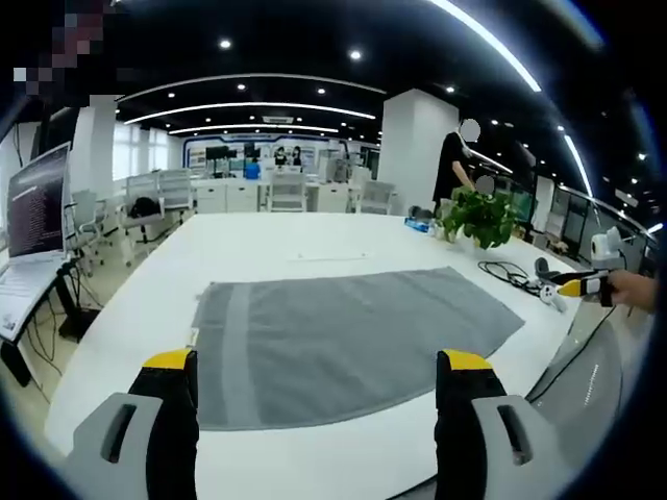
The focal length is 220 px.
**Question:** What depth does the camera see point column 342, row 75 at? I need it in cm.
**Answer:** Looks like 298.2 centimeters.

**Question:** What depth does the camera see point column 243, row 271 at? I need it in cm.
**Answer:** Looks like 52.4 centimeters.

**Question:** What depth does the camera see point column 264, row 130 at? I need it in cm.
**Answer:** Looks like 561.2 centimeters.

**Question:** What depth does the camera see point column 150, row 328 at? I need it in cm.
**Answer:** Looks like 28.4 centimeters.

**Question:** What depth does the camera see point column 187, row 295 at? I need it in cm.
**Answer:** Looks like 39.8 centimeters.

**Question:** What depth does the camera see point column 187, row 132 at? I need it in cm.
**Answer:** Looks like 512.3 centimeters.

